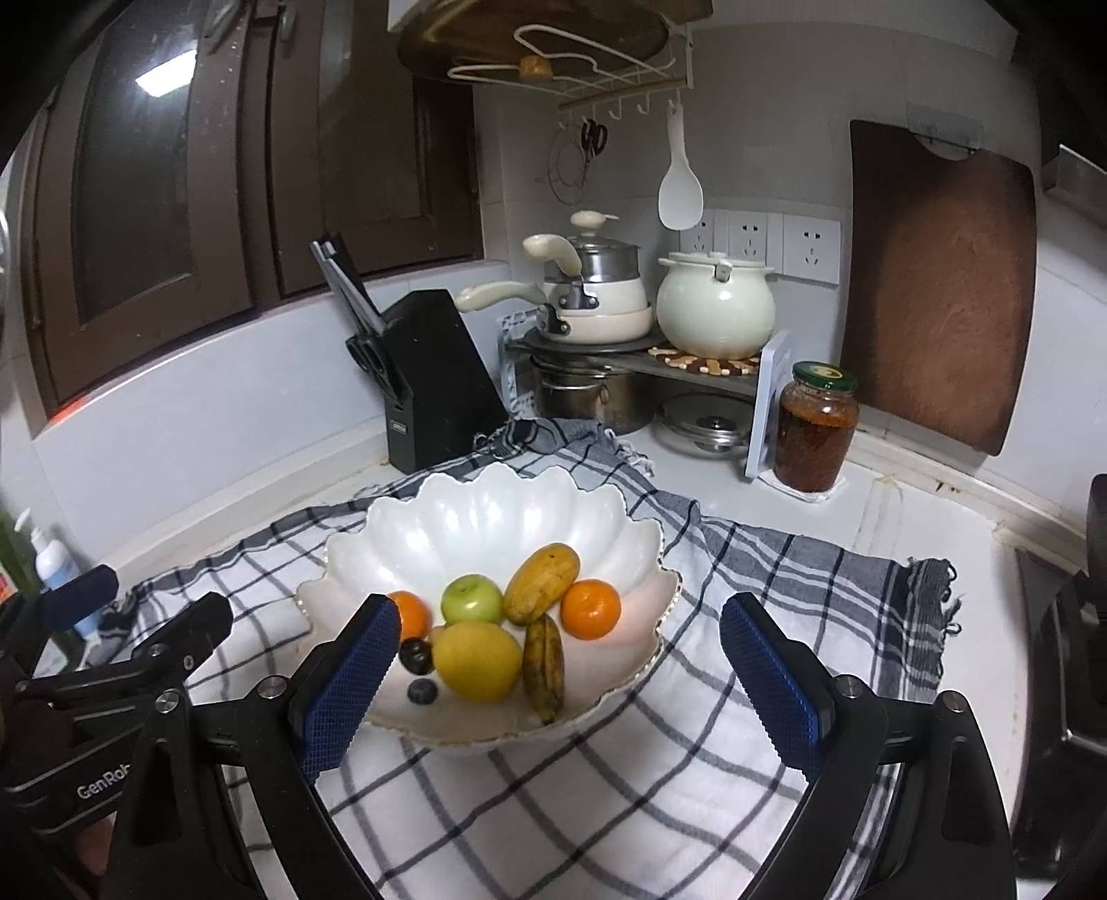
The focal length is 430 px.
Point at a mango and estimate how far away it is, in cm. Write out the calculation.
Position in the image: (542, 583)
Opposite edges: (520, 567), (559, 599)
Size in pixels = √((559 - 520)² + (599 - 567)²) = 50 px
Physical size ≈ 3.8 cm
Depth = focal length · physical size / size in pixels = 430 · 3.8 / 50 = 32.7 cm
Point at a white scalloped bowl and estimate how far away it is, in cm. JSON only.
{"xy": [499, 520], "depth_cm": 41.4}
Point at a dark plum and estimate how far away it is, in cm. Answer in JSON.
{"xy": [417, 655], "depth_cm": 27.8}
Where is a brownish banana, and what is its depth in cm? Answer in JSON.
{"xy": [544, 665], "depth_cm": 25.8}
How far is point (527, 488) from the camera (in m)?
0.42
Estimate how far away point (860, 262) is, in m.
0.39
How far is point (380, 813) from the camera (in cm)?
19.3
